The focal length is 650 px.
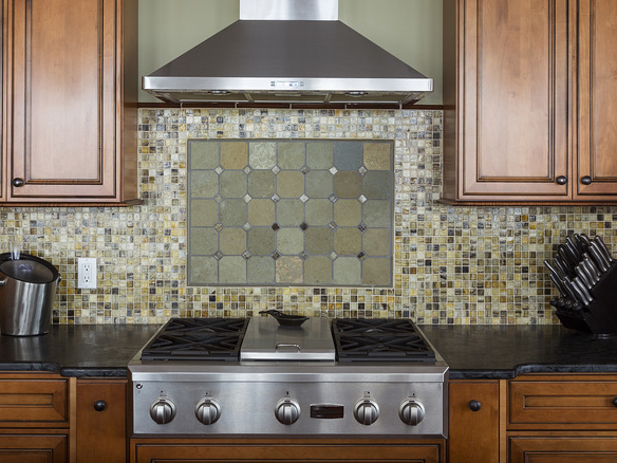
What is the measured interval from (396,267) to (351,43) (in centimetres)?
92

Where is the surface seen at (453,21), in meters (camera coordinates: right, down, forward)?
(0.53, -0.77, 2.39)

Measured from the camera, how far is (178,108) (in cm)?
263

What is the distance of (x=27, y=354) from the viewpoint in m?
2.09

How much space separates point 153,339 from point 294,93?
984 millimetres

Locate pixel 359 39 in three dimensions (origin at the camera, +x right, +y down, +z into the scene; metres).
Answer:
(0.18, -0.69, 2.34)

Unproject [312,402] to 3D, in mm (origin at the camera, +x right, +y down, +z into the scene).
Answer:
(11, 521, 1980)

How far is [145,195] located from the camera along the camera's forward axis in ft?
8.69

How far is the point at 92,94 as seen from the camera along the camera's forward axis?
2298mm

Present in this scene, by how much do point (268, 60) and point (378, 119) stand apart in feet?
2.03

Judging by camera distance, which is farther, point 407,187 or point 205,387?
point 407,187

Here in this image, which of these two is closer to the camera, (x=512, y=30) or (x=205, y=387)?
(x=205, y=387)

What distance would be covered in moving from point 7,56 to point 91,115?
0.36 m

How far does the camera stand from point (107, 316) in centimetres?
265

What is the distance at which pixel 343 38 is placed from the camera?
7.68 ft

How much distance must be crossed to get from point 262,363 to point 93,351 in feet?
1.97

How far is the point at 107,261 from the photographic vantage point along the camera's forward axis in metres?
2.64

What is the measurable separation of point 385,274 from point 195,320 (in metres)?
0.79

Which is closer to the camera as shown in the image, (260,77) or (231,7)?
(260,77)

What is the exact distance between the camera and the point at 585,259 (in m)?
2.45

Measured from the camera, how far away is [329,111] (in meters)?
2.65
